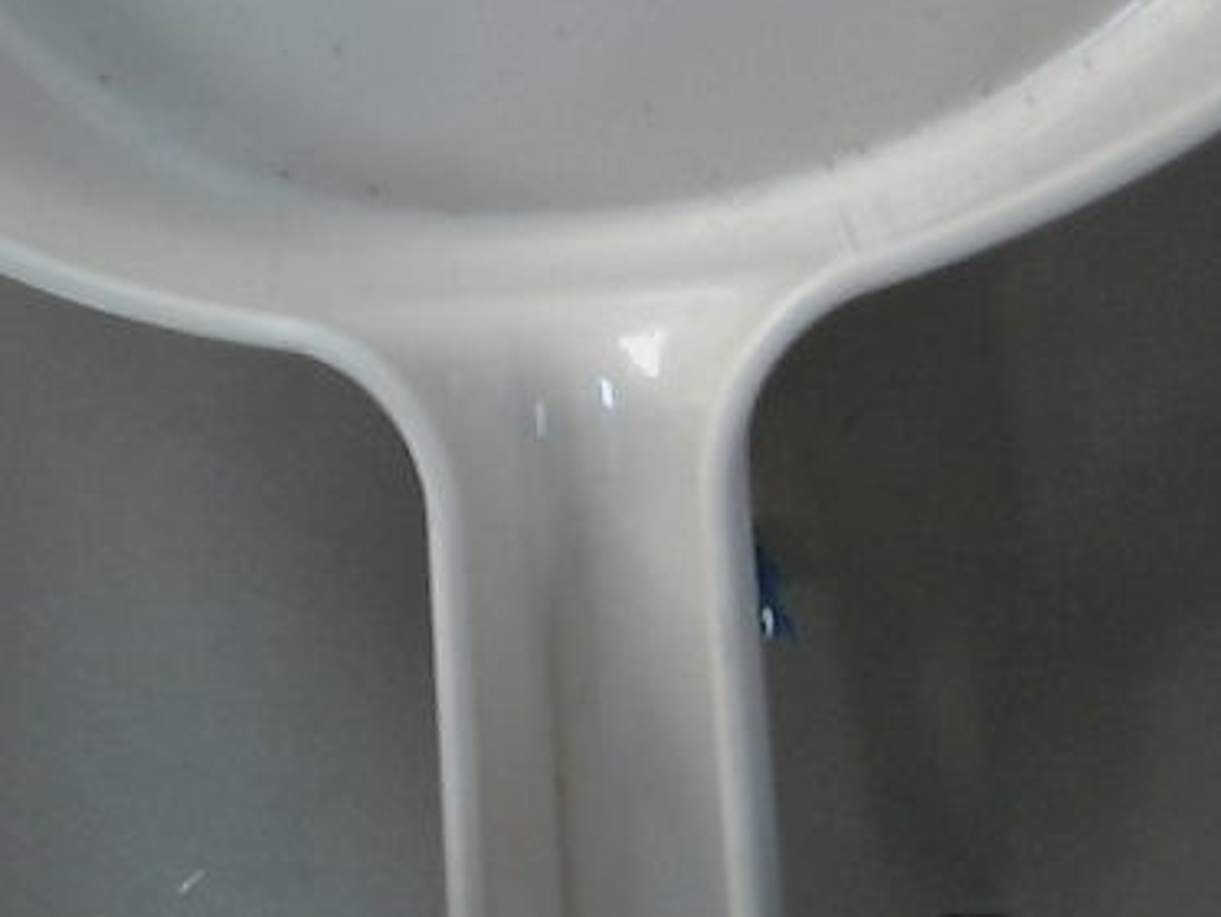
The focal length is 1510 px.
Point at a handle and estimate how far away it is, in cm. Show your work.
Location: (584, 456)
Endpoints: (443, 786), (766, 765)
Apparent size = sqrt((766 - 443)^2 + (786 - 765)^2) = 324 px
Actual size: about 3.3 cm
Distance = focal length * actual size / apparent size = 1510 * 3.3 / 324 = 15.4 cm
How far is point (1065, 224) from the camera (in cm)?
20.4
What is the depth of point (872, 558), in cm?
21.1
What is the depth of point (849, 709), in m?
0.213
